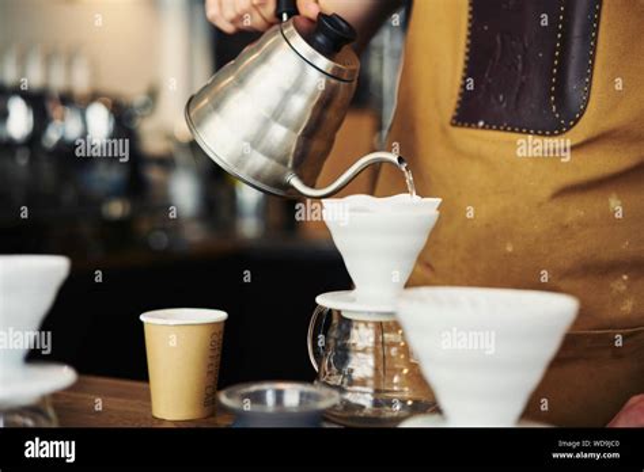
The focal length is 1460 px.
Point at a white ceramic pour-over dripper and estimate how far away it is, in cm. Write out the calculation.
Position in the image: (484, 346)
Edges: (412, 349), (560, 343)
Apparent span = sqrt((560 - 412)^2 + (349 - 343)^2) = 148 px
Actual span ≈ 10.2 cm
Distance = focal length * actual span / apparent span = 1460 * 10.2 / 148 = 100.6 cm
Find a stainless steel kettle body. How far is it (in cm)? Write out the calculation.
Position in the image: (281, 109)
Edges: (233, 174), (341, 25)
Apparent span = sqrt((341 - 233)^2 + (174 - 25)^2) = 184 px
Actual span ≈ 16.3 cm
Distance = focal length * actual span / apparent span = 1460 * 16.3 / 184 = 129.3 cm
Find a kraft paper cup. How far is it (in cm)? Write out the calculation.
Position in the image: (184, 361)
Edges: (181, 419), (185, 308)
Apparent span = sqrt((185 - 181)^2 + (419 - 308)^2) = 111 px
Actual span ≈ 9.3 cm
Distance = focal length * actual span / apparent span = 1460 * 9.3 / 111 = 122.3 cm
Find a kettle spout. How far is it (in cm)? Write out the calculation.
Position in the image: (345, 175)
Edges: (298, 191), (400, 156)
Apparent span = sqrt((400 - 298)^2 + (191 - 156)^2) = 108 px
Actual span ≈ 9.1 cm
Distance = focal length * actual span / apparent span = 1460 * 9.1 / 108 = 123.0 cm
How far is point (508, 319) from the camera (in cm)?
97.7
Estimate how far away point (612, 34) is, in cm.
147.7
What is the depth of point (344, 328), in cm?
121.2
